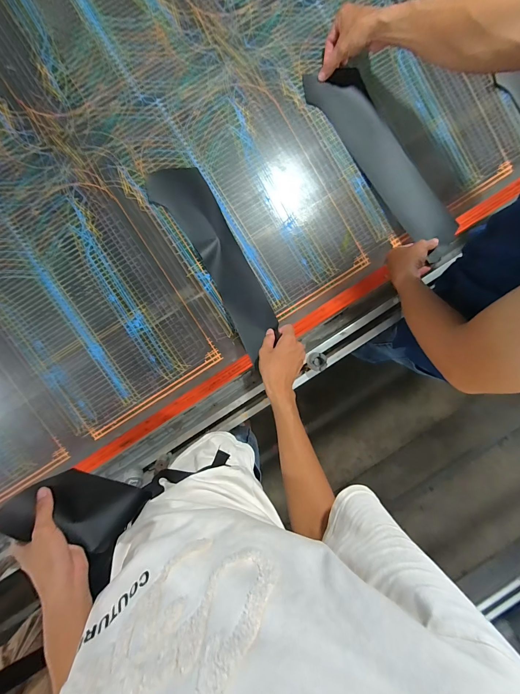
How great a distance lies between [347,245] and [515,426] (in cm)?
154.5

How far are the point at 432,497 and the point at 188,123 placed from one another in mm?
1877

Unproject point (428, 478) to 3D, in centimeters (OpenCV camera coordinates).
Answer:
(86.4, 67.4, 147.5)

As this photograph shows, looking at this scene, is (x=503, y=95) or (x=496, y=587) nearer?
(x=503, y=95)

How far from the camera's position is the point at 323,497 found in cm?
42.0

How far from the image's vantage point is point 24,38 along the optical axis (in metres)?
0.590

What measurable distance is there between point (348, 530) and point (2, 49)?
1061 millimetres

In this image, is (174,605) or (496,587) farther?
(496,587)

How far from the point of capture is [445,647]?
15.9 centimetres

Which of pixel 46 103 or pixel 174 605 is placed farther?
pixel 46 103

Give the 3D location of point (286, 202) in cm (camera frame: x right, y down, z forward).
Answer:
(5.8, -31.6, 62.8)

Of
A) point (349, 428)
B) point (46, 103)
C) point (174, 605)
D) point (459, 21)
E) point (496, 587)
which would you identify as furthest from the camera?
point (349, 428)

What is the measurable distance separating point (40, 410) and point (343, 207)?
31.10 inches

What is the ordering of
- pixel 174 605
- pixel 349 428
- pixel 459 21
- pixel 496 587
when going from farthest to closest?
1. pixel 349 428
2. pixel 496 587
3. pixel 459 21
4. pixel 174 605

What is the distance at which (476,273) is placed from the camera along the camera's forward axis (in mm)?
420

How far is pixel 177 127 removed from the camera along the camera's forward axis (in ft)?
1.990

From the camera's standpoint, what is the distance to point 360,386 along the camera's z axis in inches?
59.28

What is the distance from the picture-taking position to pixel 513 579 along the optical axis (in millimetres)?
706

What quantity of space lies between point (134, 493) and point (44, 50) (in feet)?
2.935

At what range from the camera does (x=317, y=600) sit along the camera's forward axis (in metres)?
0.224

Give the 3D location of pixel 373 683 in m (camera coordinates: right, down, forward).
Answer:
(0.064, 0.190, 0.163)

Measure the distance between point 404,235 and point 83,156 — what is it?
2.313 ft

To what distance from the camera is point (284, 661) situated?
0.188m
